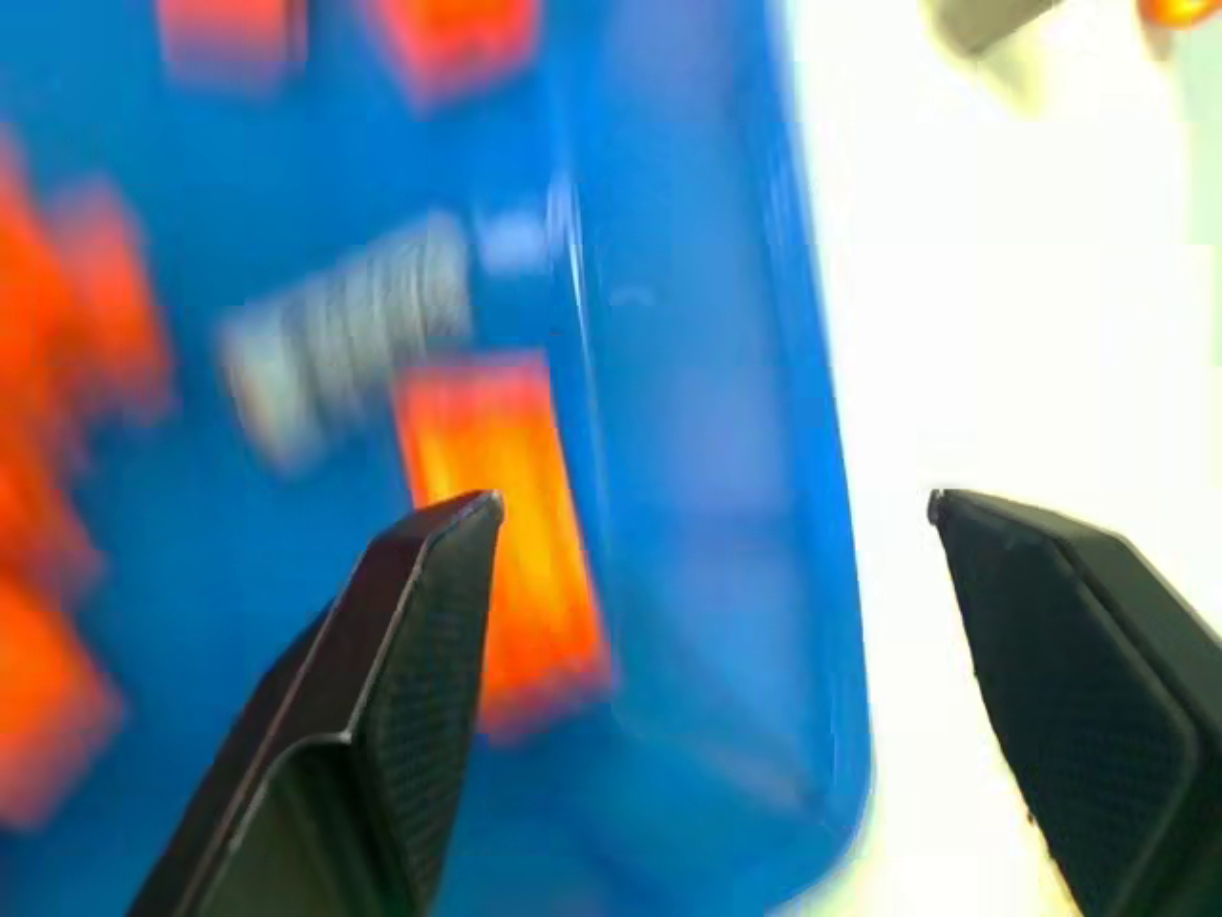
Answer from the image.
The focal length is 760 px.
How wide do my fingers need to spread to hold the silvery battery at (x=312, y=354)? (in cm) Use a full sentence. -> The silvery battery at (x=312, y=354) measures 2.5 cm across.
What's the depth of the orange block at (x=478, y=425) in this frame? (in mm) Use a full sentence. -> The camera sees the orange block at (x=478, y=425) at a depth of 153 mm.
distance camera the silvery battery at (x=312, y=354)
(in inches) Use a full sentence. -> The silvery battery at (x=312, y=354) lies at roughly 5.4 in from the camera.
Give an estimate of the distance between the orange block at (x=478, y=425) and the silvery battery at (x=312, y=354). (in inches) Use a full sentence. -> A straight line from the orange block at (x=478, y=425) to the silvery battery at (x=312, y=354) would be 1.4 in long.
